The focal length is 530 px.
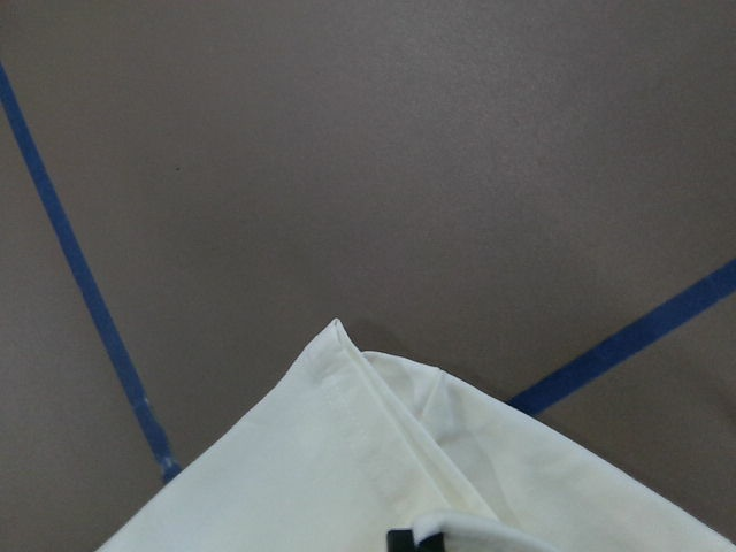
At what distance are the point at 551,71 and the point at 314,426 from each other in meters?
0.183

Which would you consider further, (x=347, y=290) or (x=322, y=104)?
(x=322, y=104)

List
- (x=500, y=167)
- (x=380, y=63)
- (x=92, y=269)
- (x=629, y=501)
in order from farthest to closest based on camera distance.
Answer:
(x=92, y=269), (x=380, y=63), (x=500, y=167), (x=629, y=501)

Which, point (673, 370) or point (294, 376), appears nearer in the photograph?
point (673, 370)

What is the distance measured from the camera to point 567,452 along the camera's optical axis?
19.3 cm

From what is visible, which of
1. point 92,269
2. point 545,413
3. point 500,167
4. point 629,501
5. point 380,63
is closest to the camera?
point 629,501

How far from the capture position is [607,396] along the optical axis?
200 mm

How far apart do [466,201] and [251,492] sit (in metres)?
0.157

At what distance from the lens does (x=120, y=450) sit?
257 millimetres

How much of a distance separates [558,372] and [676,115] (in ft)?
0.369

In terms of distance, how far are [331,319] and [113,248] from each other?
0.425 feet

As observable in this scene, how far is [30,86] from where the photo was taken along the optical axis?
31.9cm

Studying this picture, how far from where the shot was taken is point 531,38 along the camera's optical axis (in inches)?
9.23

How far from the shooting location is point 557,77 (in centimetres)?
22.8

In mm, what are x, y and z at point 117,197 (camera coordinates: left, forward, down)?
(135, 285, -41)

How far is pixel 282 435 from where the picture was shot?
23.2 centimetres

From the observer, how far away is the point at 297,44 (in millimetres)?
269

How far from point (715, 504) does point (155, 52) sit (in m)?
0.333

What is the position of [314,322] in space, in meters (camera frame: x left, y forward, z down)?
(0.025, 0.240, 0.022)

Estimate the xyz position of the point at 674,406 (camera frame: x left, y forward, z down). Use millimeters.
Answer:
(-111, 193, 48)

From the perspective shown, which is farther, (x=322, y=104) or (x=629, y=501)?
(x=322, y=104)

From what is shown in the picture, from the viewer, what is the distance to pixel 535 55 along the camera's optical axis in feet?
0.763

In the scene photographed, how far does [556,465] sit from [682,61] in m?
0.168
